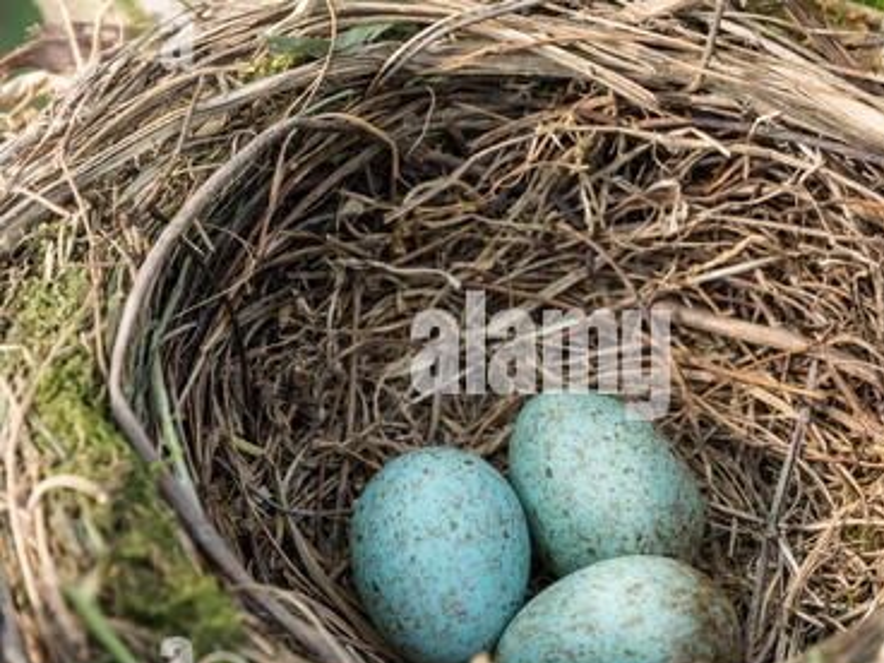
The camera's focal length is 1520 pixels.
the green leaf near (325, 44) z distance from camera: 208 mm.
the speckled blue egg near (623, 623) z-depth: 186 mm.
distance between the green leaf near (325, 44) and the speckled blue egg near (623, 623): 88 mm.
the point at (568, 344) or the point at (75, 118) nearer camera: The point at (75, 118).
the point at (75, 118) to the point at (839, 359) dist: 109 mm.
the point at (757, 147) range from camera: 213 mm.
3D dist the point at (568, 344) to the point at (757, 147): 43 mm.
camera range to the point at (839, 359): 215 mm.
